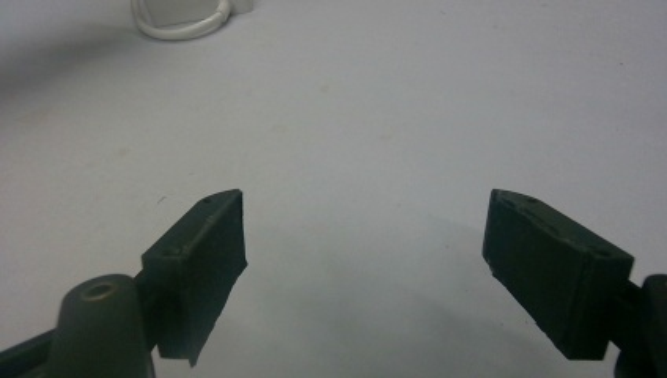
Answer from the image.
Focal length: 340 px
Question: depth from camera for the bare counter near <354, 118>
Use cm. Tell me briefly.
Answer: The bare counter near <354, 118> has a depth from the camera of 18.9 cm.

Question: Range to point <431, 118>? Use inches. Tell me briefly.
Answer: Looking through the camera, point <431, 118> is about 7.2 in away.

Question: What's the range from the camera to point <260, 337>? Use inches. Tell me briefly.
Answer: Looking through the camera, point <260, 337> is about 4.5 in away.

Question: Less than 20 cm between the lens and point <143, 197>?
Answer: Yep

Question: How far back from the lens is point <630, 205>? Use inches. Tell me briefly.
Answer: From the lens, point <630, 205> is about 5.3 in away.

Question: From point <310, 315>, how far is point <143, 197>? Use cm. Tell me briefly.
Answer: The vector from point <310, 315> to point <143, 197> has a length of 10.3 cm.

